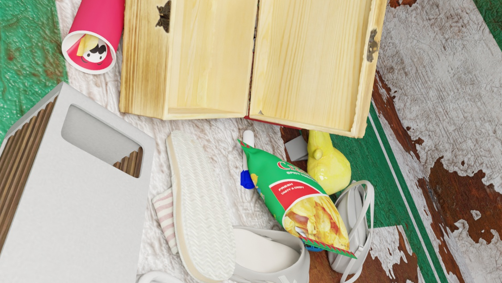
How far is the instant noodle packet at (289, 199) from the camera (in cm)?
77.4
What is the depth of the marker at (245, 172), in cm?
82.5
